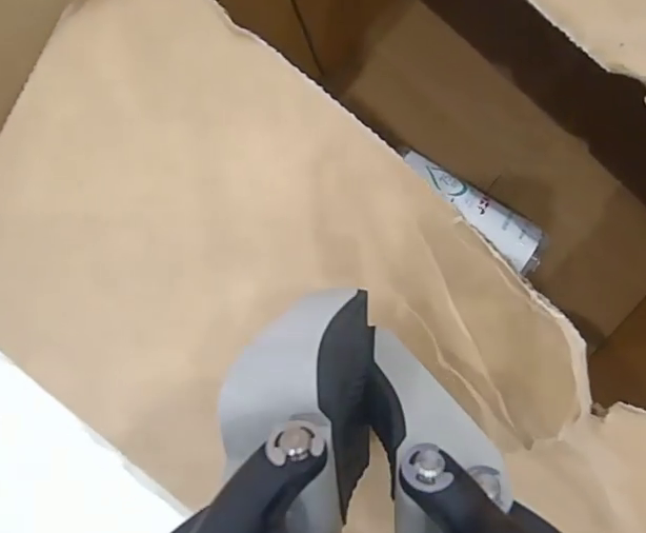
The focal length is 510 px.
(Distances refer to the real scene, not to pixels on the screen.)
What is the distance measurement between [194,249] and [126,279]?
23 mm

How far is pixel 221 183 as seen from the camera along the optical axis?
0.146m

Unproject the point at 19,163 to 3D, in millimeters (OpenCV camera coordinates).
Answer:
(-88, -30, 156)

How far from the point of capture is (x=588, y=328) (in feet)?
0.913

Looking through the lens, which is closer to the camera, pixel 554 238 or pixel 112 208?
pixel 112 208

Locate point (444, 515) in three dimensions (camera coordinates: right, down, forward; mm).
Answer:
(20, 40, 75)

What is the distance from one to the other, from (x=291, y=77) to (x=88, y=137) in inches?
2.39

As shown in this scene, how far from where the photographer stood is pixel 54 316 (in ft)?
0.513

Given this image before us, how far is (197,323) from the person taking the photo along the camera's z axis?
0.483 ft

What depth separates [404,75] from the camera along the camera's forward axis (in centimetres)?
29.8

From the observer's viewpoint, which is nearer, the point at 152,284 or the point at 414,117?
the point at 152,284

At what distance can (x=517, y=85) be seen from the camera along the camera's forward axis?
0.945 feet

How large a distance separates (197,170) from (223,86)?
24 millimetres

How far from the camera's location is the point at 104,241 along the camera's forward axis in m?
0.152

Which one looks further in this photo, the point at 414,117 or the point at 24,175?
the point at 414,117

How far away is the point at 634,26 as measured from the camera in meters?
0.155

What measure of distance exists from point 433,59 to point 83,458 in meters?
0.335
